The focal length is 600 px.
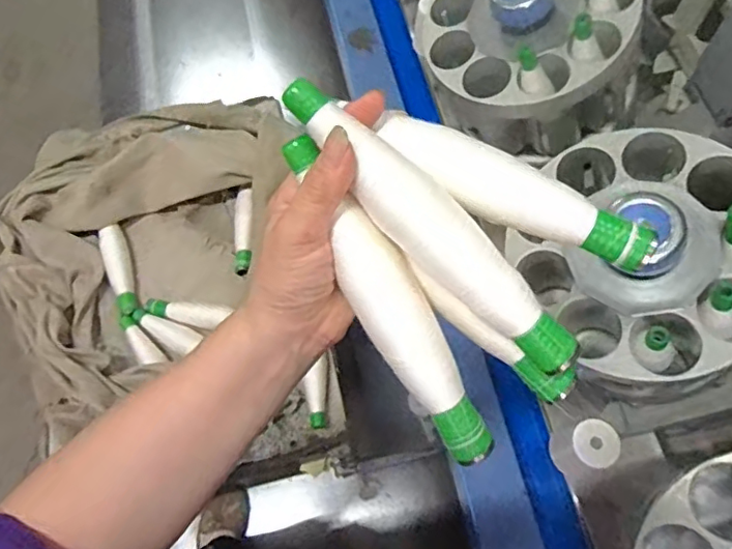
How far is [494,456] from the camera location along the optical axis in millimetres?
1068

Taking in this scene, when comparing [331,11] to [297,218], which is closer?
[297,218]

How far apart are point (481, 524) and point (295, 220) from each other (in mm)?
879

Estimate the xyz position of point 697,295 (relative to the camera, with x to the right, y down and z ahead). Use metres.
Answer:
(0.300, 0.018, 0.551)

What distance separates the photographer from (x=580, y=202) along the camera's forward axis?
31.7 centimetres

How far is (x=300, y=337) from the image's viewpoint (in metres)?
0.333

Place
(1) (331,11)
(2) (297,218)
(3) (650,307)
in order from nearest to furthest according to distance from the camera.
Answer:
(2) (297,218)
(3) (650,307)
(1) (331,11)

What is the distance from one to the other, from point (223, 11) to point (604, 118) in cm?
145.6

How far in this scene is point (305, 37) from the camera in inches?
70.04

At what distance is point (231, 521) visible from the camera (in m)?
1.178

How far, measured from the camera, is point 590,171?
0.636 metres

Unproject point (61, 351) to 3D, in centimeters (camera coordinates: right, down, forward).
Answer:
(-39.4, 9.9, 77.7)

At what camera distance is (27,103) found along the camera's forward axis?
5.259ft

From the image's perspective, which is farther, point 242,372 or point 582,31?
point 582,31

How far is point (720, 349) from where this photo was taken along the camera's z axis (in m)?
0.542

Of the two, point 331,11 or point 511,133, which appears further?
point 331,11

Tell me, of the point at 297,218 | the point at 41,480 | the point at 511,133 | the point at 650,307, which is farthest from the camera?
the point at 511,133

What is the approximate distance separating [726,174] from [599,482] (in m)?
0.647

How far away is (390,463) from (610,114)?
2.629ft

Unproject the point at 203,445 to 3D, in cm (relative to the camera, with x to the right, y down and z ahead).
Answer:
(-9.0, 9.4, 33.7)

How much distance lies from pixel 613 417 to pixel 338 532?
739 mm

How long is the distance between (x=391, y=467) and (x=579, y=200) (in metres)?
1.028

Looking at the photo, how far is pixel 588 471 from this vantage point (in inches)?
42.19
